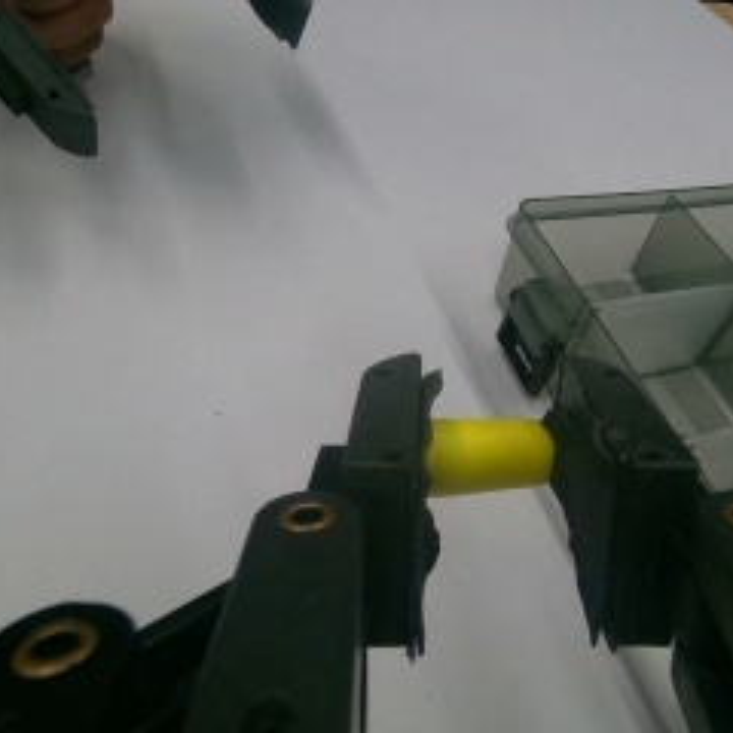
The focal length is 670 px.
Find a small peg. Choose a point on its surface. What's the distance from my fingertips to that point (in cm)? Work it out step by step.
Where the fingertips would meet: at (484, 418), depth ≈ 11.2 cm
Small peg: at (490, 456), depth ≈ 10.0 cm
Forward = object depth − fingertip depth = 10.0 − 11.2 = -1.2 cm
Right of the fingertips ≈ 0.0 cm
Down from the fingertips ≈ 0.5 cm
Distance = √(forward² + right² + down²) = √((-1.2)² + 0.0² + 0.5²) = 1.3 cm
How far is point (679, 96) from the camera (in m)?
0.39
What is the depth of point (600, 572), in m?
0.08
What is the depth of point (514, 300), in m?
0.21
